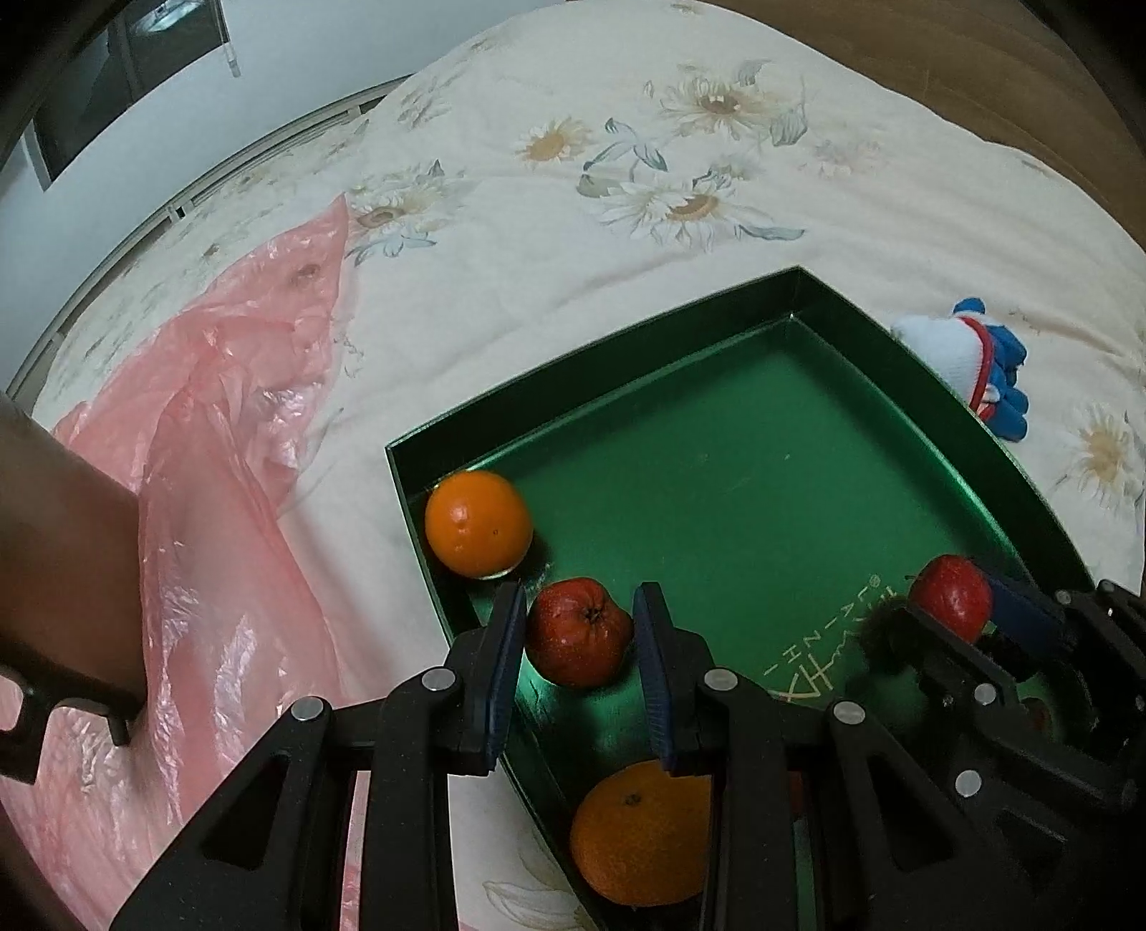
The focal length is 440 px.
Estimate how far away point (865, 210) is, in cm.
24.8
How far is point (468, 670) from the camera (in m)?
0.083
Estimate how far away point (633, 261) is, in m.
0.245
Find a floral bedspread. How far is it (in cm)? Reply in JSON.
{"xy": [645, 144], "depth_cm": 32.8}
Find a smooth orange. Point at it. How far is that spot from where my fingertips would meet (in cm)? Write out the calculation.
Where the fingertips would meet: pixel (574, 597), depth ≈ 13.1 cm
Smooth orange: pixel (478, 523), depth ≈ 13.7 cm
Forward = object depth − fingertip depth = 13.7 − 13.1 = 0.6 cm
Right of the fingertips ≈ -3.0 cm
Down from the fingertips ≈ -2.2 cm
Straight-line distance = √(forward² + right² + down²) = √(0.6² + (-3.0)² + (-2.2)²) = 3.8 cm
